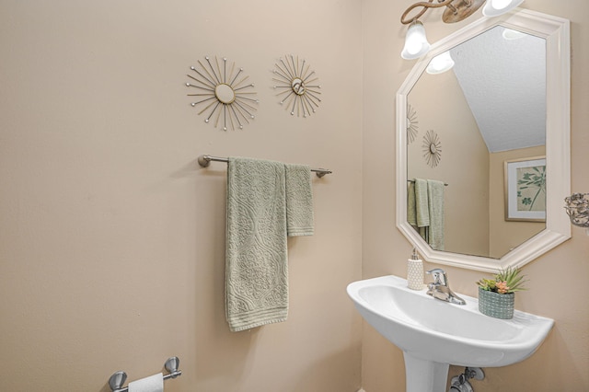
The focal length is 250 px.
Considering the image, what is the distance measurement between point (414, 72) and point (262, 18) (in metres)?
0.77

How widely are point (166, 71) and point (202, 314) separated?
95 cm

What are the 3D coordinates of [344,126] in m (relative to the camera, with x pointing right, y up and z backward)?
(0.28, 0.39, -1.42)

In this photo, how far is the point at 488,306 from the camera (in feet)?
2.78

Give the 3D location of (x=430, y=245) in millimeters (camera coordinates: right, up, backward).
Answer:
(626, -227, -1153)

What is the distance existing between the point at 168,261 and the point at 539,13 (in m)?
1.58

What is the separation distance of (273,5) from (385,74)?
66 centimetres

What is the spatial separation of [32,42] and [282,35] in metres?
0.92

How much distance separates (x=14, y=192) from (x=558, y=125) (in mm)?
1696

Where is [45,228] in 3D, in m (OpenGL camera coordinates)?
(-0.76, -0.10, -0.77)

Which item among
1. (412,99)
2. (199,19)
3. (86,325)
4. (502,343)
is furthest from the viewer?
(412,99)

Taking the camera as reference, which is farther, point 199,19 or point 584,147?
point 199,19

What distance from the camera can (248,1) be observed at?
1.13 metres

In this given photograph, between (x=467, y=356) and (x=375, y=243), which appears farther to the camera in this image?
(x=375, y=243)

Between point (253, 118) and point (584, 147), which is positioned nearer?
point (584, 147)

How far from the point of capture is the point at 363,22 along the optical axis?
1.50 metres

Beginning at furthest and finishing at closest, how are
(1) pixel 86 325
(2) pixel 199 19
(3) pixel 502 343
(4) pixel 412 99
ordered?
(4) pixel 412 99 > (2) pixel 199 19 > (1) pixel 86 325 > (3) pixel 502 343

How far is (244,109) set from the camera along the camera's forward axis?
3.62 ft

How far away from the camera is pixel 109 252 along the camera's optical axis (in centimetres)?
85

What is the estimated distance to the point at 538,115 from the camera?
0.87m

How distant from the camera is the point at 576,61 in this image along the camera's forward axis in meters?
0.79

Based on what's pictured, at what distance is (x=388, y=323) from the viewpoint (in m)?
0.80

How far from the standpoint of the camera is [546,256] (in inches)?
32.8
